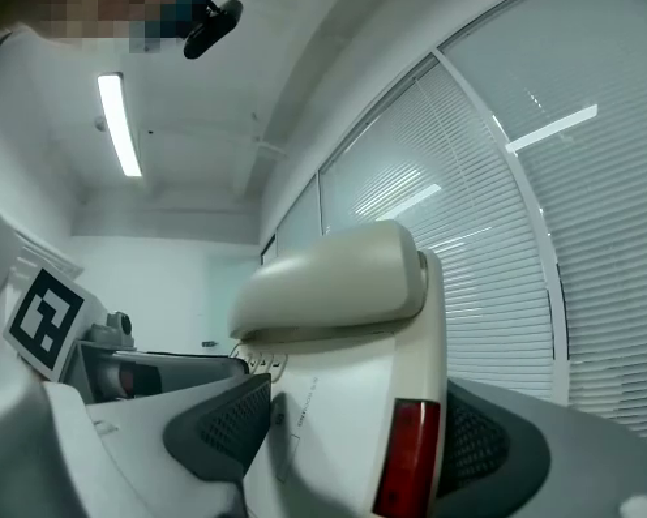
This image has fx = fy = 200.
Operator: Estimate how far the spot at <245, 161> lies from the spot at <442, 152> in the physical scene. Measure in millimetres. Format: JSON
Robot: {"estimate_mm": 2837}
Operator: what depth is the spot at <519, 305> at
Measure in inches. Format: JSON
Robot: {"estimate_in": 15.4}
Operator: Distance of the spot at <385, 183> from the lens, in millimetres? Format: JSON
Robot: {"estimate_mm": 953}
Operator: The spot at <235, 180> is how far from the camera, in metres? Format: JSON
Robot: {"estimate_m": 3.134}
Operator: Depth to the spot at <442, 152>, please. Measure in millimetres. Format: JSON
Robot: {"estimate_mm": 674}
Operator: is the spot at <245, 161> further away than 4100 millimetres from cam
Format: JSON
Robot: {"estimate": false}
